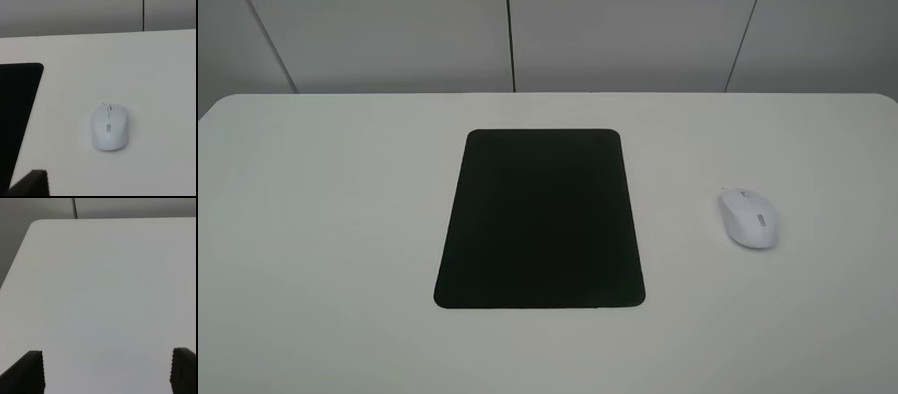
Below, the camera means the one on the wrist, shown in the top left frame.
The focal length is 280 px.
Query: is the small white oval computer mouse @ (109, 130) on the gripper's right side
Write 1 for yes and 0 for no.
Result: 0
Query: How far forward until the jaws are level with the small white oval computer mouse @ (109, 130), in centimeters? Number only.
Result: 28.7
